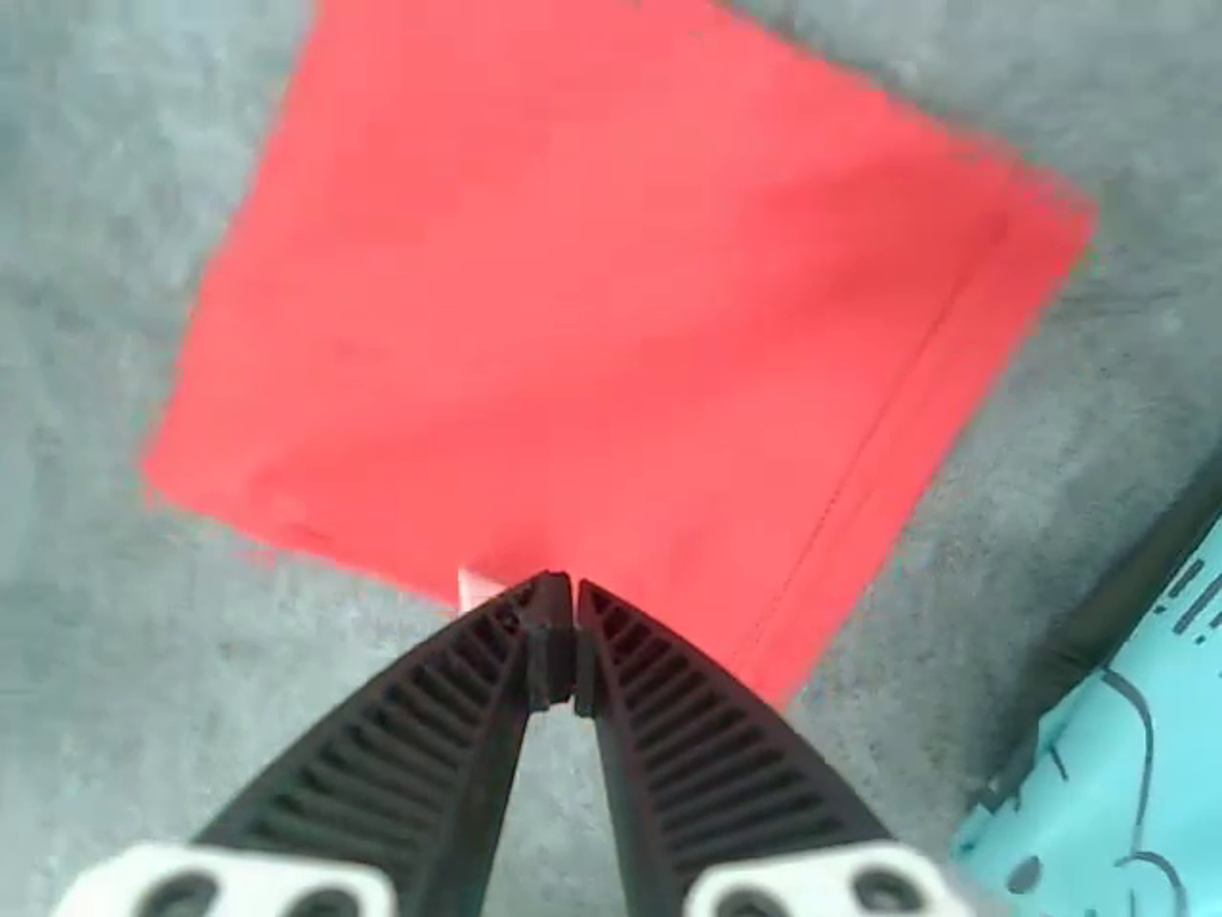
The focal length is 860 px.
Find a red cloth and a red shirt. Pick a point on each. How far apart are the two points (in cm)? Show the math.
Red cloth: pixel (764, 383), depth ~ 22.4 cm
Red shirt: pixel (573, 304), depth ~ 21.8 cm
Gap in the image plane ~ 5.3 cm
Depth gap = 22.4 - 21.8 = 0.6 cm
Straight-line distance = sqrt(gap in the image plane**2 + depth gap**2) = sqrt(5.3**2 + 0.6**2) = 5.3 cm
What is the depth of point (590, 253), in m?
0.21
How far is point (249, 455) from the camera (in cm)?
23.0
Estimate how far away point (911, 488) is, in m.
0.23
